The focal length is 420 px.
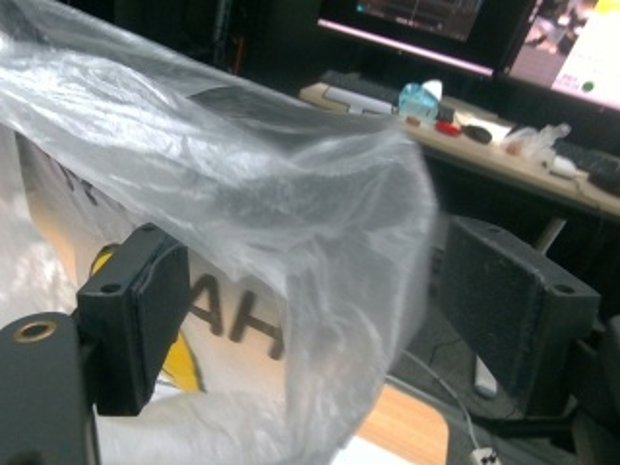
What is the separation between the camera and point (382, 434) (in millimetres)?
435

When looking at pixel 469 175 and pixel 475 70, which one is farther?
pixel 475 70

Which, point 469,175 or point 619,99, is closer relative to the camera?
point 469,175

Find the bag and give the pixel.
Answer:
[161,146]

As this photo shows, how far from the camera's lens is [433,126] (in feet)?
3.887

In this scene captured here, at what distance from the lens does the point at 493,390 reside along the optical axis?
56.20 inches

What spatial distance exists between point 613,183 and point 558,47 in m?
0.437

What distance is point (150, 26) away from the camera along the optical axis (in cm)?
134.0

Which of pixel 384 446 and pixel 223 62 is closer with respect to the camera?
pixel 384 446

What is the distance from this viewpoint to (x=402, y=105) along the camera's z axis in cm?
122.8

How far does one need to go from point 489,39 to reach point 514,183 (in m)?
0.566

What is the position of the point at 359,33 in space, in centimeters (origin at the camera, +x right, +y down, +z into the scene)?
(16.3, -66.3, 141.4)

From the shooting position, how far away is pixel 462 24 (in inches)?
51.94

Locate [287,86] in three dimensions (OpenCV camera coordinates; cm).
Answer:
(-10.0, -64.0, 183.9)

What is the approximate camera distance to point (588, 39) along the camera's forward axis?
3.963 ft

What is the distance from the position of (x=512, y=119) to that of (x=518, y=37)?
0.790 ft

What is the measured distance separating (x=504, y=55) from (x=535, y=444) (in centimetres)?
118.2

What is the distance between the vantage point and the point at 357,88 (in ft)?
4.322
